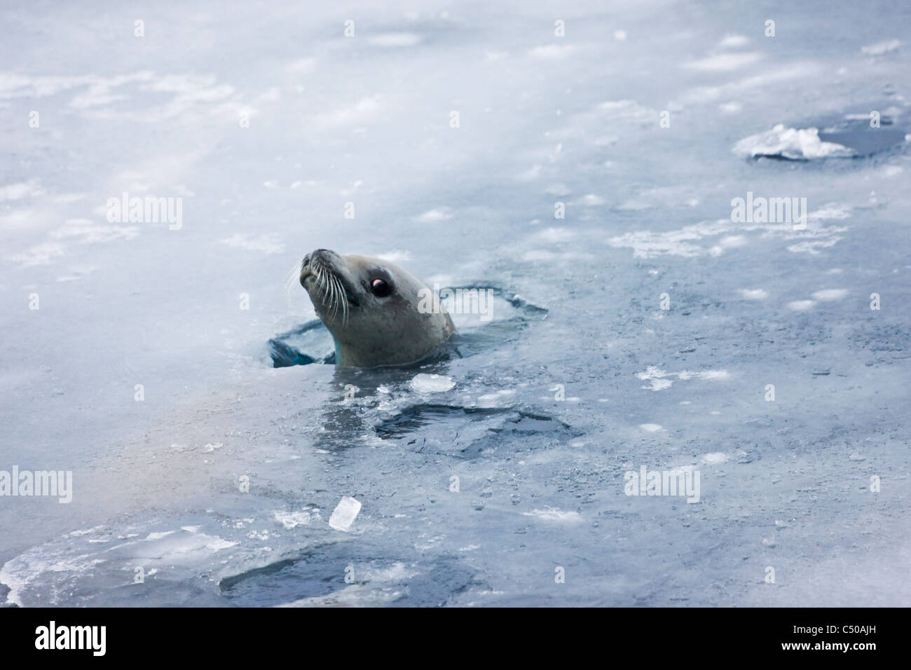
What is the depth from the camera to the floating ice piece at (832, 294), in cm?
647.3
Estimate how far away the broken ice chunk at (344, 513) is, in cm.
452.7
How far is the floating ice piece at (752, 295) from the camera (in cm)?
662.9
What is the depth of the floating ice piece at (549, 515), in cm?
439.8
